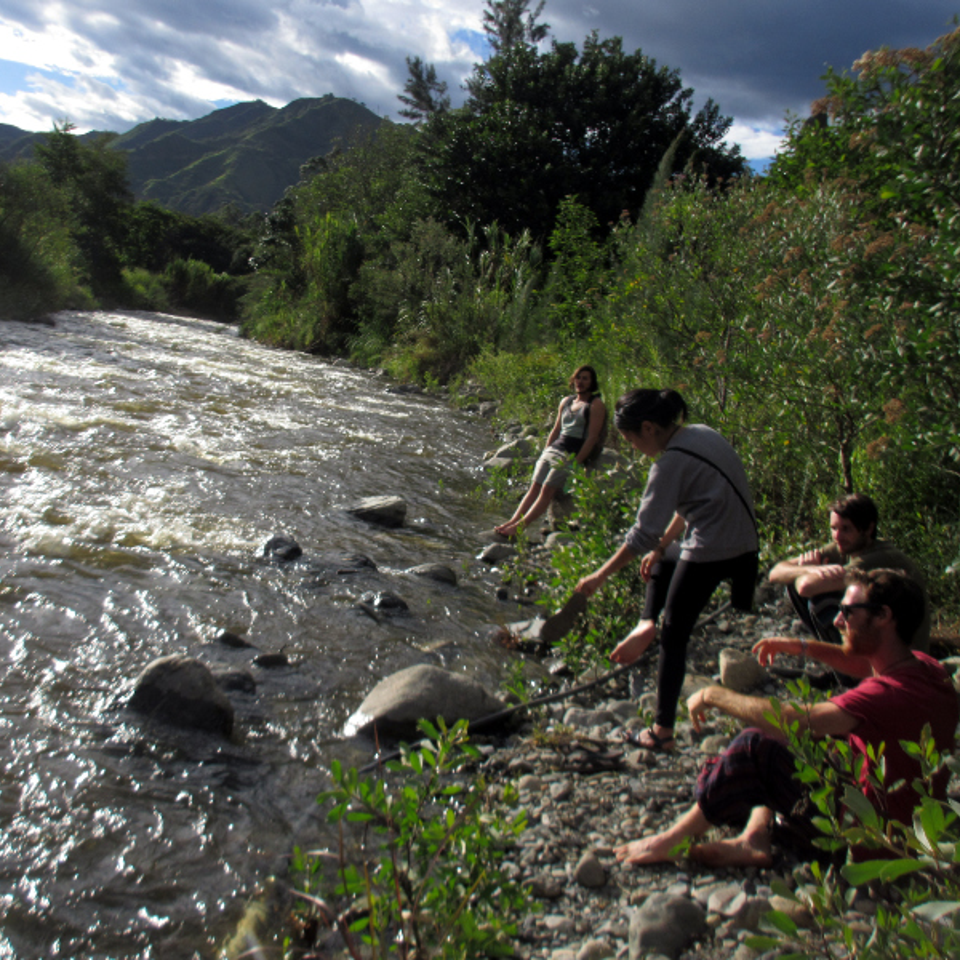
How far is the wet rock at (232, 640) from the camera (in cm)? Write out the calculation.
Edge pixels: (218, 634), (252, 647)
True size: about 23.2 cm
Size in pixels = sqrt((252 - 218)^2 + (647 - 634)^2) = 36 px
Focal length: about 740 px
Distance from the camera = focal length * true size / size in pixels = 740 * 23.2 / 36 = 476.9 cm
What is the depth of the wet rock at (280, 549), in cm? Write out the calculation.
Edge pixels: (262, 550), (302, 550)
True size: about 34.3 cm
Size in pixels = 302 - 262 = 40 px
Distance from the camera = focal length * true size / size in pixels = 740 * 34.3 / 40 = 634.5 cm
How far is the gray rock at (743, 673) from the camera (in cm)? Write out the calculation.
Edge pixels: (720, 673), (768, 673)
True size: about 25.8 cm
Size in pixels = 768 - 720 = 48 px
Distance from the camera = focal length * true size / size in pixels = 740 * 25.8 / 48 = 397.8 cm
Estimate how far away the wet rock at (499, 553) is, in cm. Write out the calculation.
Edge pixels: (478, 560), (511, 545)
True size: about 32.7 cm
Size in pixels = sqrt((511 - 478)^2 + (560 - 545)^2) = 36 px
Distance from the camera = focal length * true size / size in pixels = 740 * 32.7 / 36 = 672.2 cm
